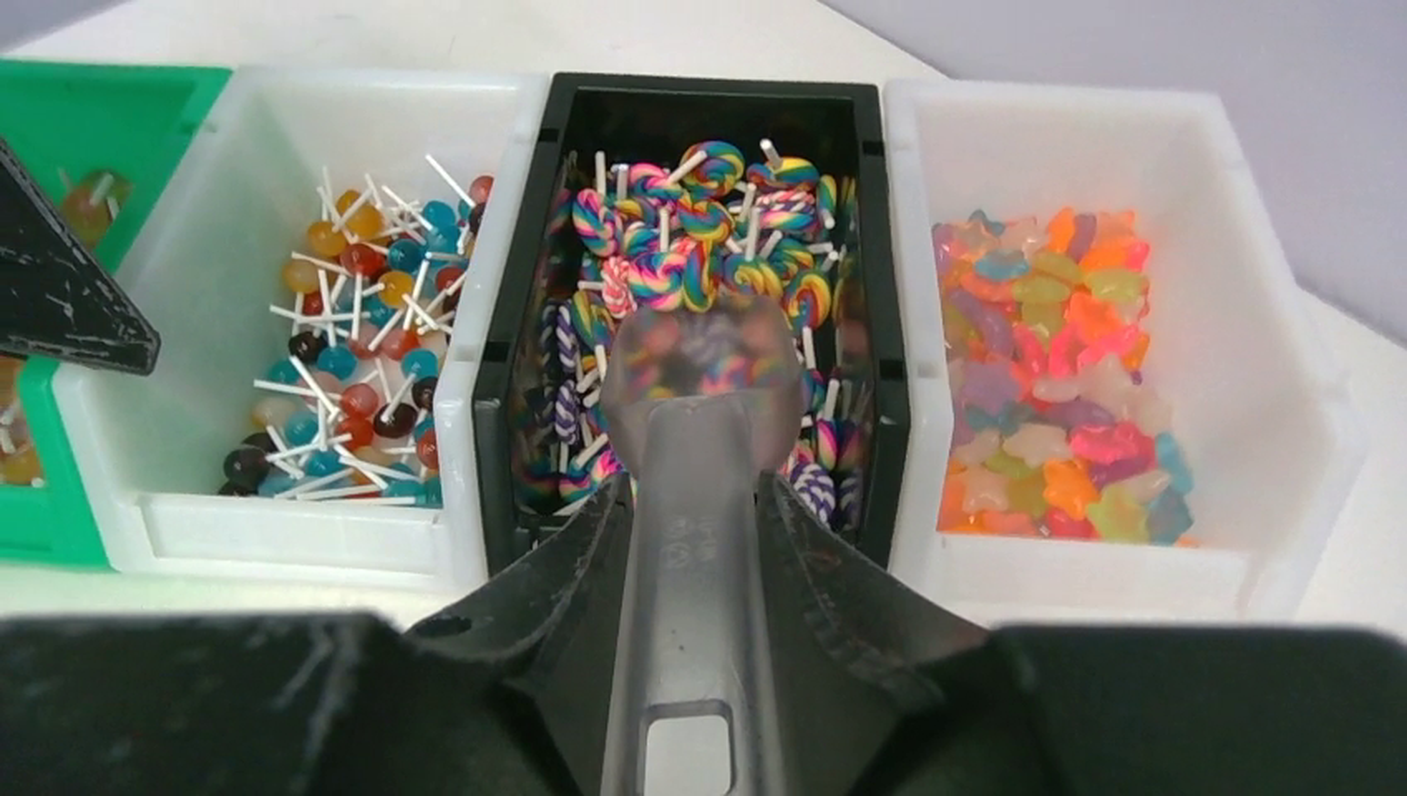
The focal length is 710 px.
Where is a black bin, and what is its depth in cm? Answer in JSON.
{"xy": [637, 116], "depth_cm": 27.2}
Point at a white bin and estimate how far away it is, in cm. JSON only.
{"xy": [1012, 150], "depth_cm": 28.3}
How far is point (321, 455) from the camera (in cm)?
25.6
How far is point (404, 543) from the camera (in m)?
0.215
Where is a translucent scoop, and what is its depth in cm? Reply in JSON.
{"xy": [701, 398], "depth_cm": 15.7}
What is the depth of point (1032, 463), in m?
0.250
